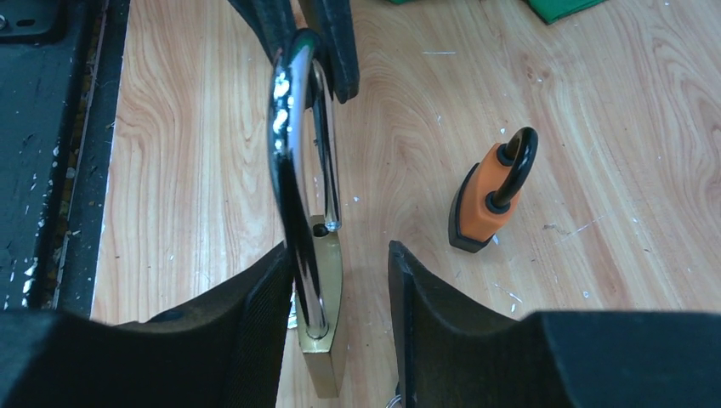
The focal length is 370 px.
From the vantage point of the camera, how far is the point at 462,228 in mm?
182

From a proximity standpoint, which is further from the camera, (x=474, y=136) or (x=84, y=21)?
(x=84, y=21)

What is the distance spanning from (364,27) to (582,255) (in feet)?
0.66

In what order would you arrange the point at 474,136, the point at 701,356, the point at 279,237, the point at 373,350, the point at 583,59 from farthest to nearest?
1. the point at 583,59
2. the point at 474,136
3. the point at 279,237
4. the point at 373,350
5. the point at 701,356

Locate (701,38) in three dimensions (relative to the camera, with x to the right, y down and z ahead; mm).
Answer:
(247, -117, 262)

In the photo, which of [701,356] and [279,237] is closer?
[701,356]

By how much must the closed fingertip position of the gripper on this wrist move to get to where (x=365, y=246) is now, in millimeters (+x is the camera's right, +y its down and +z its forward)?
(10, 4, 47)

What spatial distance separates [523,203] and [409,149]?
7.2 cm

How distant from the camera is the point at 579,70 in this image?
247 millimetres

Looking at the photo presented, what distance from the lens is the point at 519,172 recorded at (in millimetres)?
140

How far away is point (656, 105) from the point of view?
0.24m

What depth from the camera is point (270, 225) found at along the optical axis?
199 millimetres

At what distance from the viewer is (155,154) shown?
21.4 cm

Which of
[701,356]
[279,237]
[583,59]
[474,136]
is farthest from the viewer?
[583,59]

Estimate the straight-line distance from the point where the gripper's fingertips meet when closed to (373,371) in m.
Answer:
0.07

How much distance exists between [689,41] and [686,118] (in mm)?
71

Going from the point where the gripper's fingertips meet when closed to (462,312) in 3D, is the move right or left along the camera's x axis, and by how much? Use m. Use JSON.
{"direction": "right", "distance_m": 0.028}

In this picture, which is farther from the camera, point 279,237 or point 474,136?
point 474,136

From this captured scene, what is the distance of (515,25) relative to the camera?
26.2 cm

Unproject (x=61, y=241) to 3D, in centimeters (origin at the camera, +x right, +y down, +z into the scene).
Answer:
(-17.0, 2.3, 20.8)

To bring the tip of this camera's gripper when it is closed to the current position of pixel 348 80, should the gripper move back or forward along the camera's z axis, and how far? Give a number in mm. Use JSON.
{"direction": "back", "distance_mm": 56}

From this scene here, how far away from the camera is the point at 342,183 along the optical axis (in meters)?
0.21

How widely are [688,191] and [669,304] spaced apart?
0.236 ft

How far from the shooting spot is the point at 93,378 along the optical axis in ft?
0.12

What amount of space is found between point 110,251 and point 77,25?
0.17m

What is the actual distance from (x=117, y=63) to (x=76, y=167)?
0.08 metres

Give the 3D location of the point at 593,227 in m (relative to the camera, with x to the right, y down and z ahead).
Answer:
(0.133, 0.014, 0.204)
